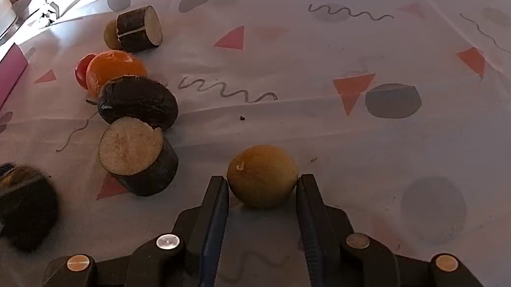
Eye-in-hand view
Input: left or right: which way should the cut dark cylinder at [138, 28] move to be centred horizontally in the shot?
Output: right
Input: Is the 10 mm finger gap too small to fit the small tan round fruit at [263, 174]? Write 1 for yes and 0 for no.
Output: 1
Input: To bring the small tan round fruit at [263, 174] to the cut dark cylinder at [138, 28], should the robot move it toward the left or the right side of the image?
Output: left
Input: Measured from the camera, is the small tan round fruit at [263, 174] closer or farther than the cut dark cylinder at [138, 28]?
Output: closer
Input: If the robot picked up the cut dark cylinder at [138, 28] and carried it over to the small tan round fruit at [263, 174], would it move up or down in the image?
Output: down
